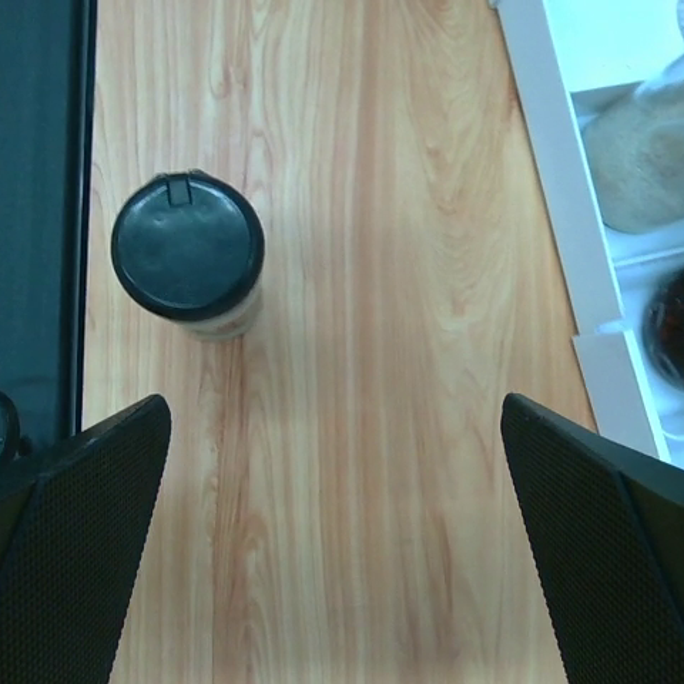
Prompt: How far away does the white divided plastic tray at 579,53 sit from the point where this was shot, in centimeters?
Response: I'd say 27.9 cm.

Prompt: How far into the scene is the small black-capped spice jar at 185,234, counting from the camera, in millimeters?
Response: 148 mm, roughly.

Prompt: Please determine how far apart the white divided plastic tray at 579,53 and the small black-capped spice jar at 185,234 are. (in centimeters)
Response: They're about 24.0 cm apart.

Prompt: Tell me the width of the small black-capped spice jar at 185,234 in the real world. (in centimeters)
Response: I'd put it at 4.2 cm.

